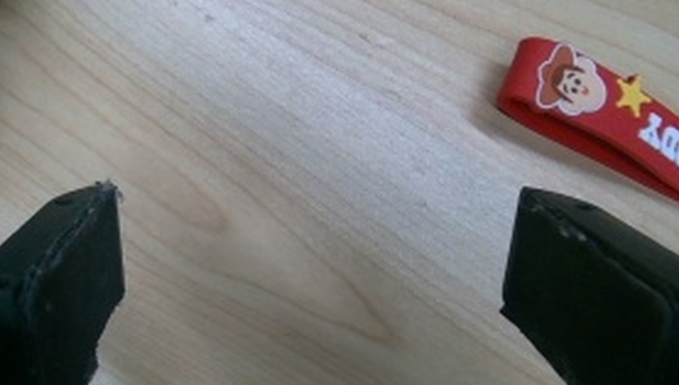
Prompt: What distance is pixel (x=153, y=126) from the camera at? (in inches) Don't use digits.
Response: Five inches

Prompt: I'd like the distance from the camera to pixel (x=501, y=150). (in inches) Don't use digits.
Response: Six inches

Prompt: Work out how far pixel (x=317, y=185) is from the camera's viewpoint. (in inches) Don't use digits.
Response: Five inches

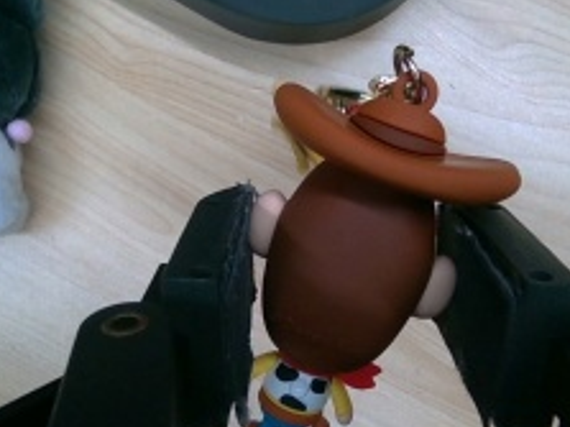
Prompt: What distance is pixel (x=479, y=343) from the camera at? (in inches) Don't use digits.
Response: Three inches

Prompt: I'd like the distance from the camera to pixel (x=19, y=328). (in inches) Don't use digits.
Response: Ten inches

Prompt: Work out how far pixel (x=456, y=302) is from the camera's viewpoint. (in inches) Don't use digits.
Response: Four inches

